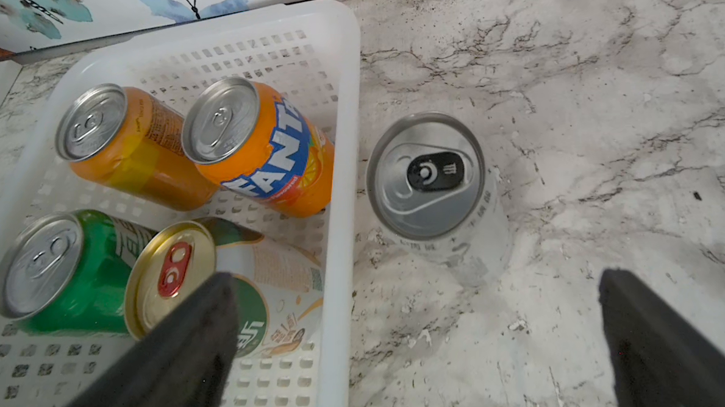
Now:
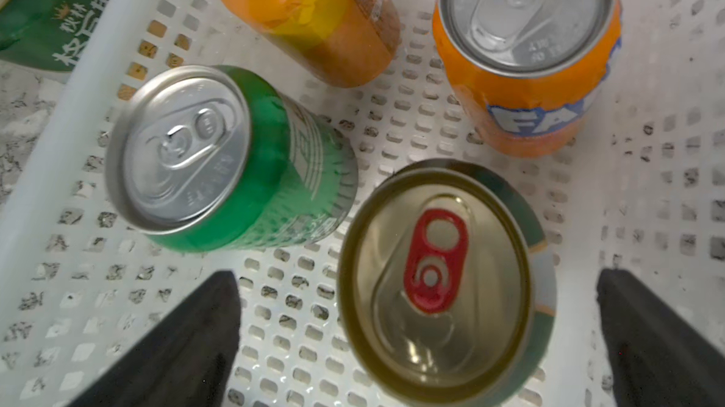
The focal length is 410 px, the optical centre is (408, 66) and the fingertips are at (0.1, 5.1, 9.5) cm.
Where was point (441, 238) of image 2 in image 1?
[177, 256]
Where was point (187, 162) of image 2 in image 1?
[44, 271]
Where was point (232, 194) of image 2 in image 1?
[69, 284]
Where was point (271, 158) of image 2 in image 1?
[100, 257]
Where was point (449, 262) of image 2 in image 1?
[180, 266]
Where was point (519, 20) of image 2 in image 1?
[219, 133]
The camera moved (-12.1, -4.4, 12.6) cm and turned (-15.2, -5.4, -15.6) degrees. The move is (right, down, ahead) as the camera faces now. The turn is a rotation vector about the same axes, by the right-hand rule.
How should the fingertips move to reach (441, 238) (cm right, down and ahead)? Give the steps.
In image 1: (177, 256)
Lens distortion: small
Without the rotation = (177, 256) rotated by (15.2, 5.4, 15.6) degrees = (214, 76)
Disparity in x = 214 - 441 = -227 px
Pixels from centre = 214 - 408 = -194 px
Depth = (focal length * move right - pixels from centre * move ahead) / disparity = (410 * (-12.1) - (-194) * 12.6) / (-227) = (-4961 - (-2444.4)) / (-227) = -2516.6 / (-227) = 11.1 cm
Right of the camera ≈ 0.9 cm
Down from the camera ≈ 4.3 cm
Offset = (right, down, depth) - fingertips = (0.9, 4.3, 11.1) - (0.1, 5.1, 9.5) = (0.8, -0.8, 1.6) cm
Between the fingers? no
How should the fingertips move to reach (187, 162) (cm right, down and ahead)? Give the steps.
In image 1: (44, 271)
Lens distortion: small, but non-square pixels can throw off triangulation
Depth ≈ 13.4 cm
Right of the camera ≈ -7.3 cm
Down from the camera ≈ 3.0 cm
Offset = (right, down, depth) - fingertips = (-7.3, 3.0, 13.4) - (0.1, 5.1, 9.5) = (-7.4, -2.1, 3.9) cm
Between the fingers? no
